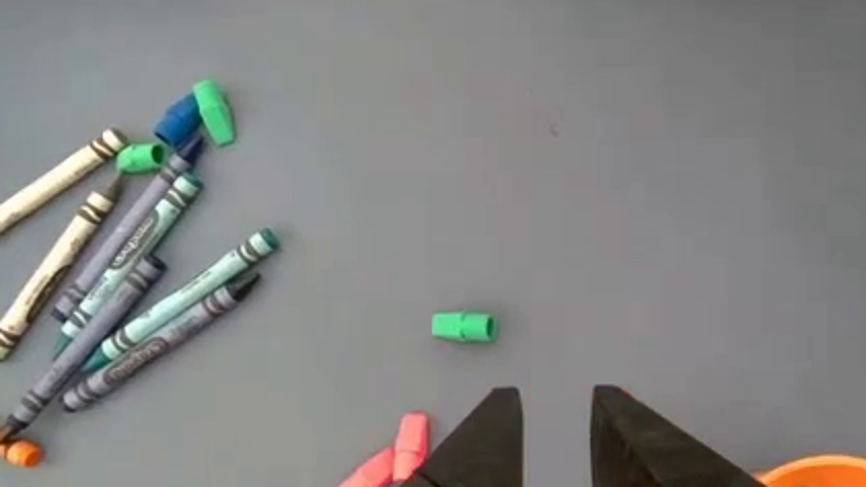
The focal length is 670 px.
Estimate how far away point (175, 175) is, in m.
0.27
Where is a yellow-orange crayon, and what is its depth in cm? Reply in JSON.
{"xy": [19, 453], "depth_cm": 25.5}
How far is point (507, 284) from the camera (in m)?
0.25
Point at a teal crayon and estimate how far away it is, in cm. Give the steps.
Location: (258, 247)
Opposite edges: (82, 369), (274, 235)
Span in pixels = √((274 − 82)² + (369 − 235)²) = 234 px
Actual span ≈ 9.2 cm
Distance = focal length × actual span / span in pixels = 670 × 9.2 / 234 = 26.3 cm
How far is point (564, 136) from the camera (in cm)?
25.7
